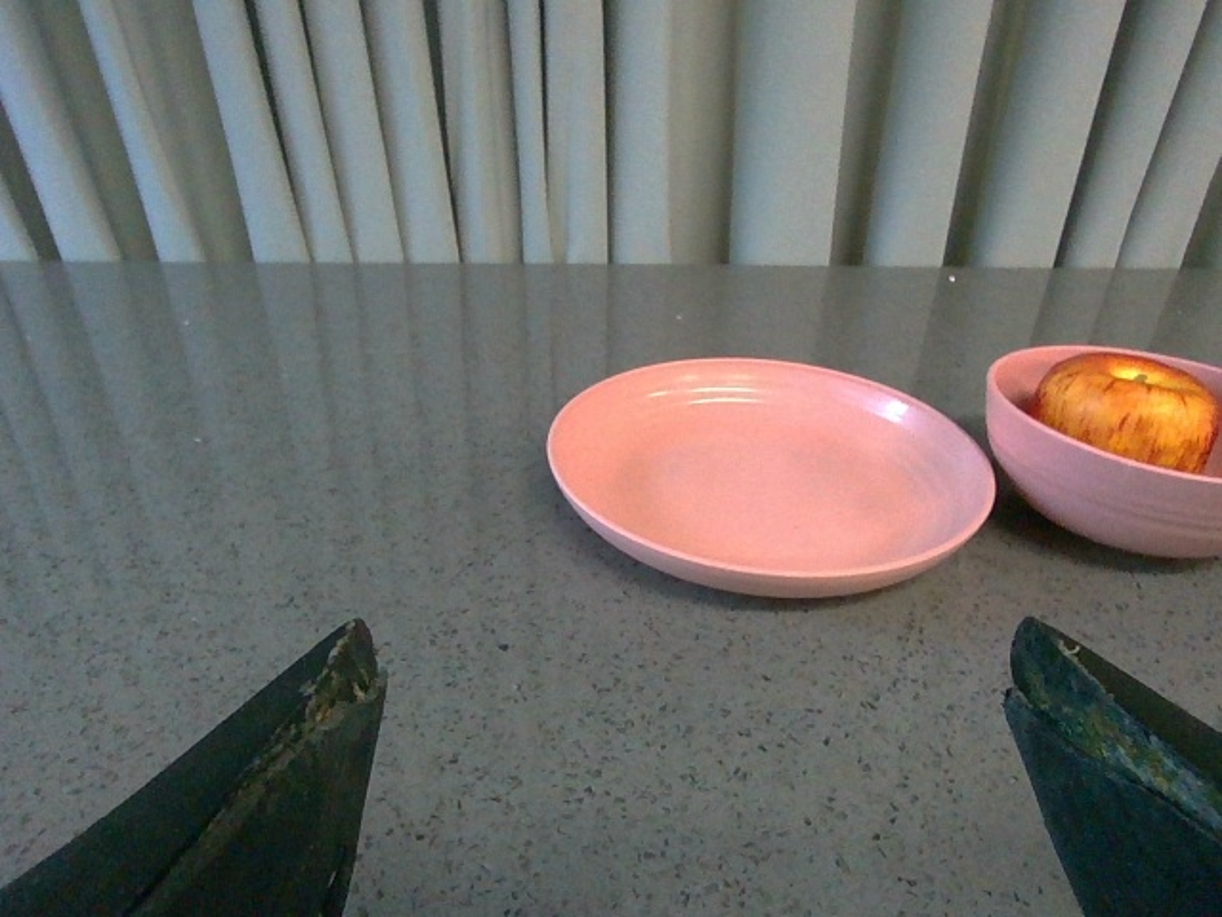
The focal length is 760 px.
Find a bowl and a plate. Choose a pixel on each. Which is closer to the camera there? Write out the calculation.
Bowl: pixel (1098, 497), depth ~ 28.3 cm
Plate: pixel (764, 469), depth ~ 36.8 cm
Depths: 28.3 < 36.8
Closer: bowl
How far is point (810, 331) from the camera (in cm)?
56.6
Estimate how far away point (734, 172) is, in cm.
70.1
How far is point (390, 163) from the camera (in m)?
0.675
